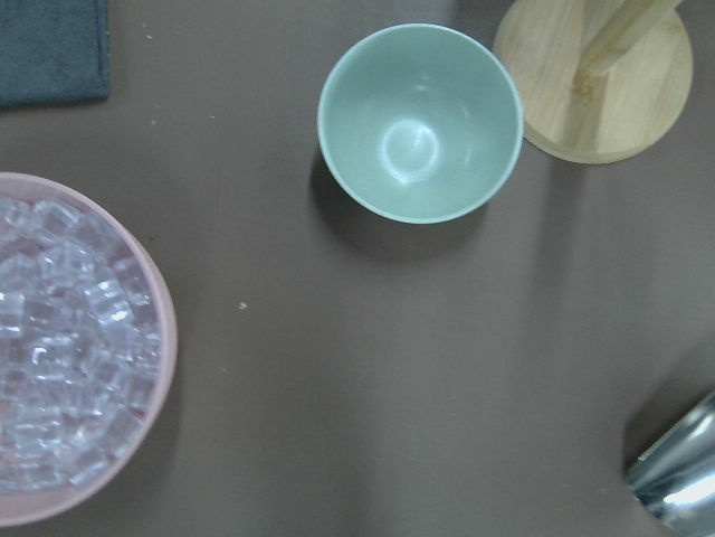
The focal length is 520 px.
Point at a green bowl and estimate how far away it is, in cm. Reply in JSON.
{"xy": [420, 123], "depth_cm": 38.5}
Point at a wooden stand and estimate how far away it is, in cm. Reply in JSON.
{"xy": [599, 69], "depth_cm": 37.3}
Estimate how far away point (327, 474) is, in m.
0.378
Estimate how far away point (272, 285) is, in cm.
38.8
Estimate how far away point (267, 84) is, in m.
0.399
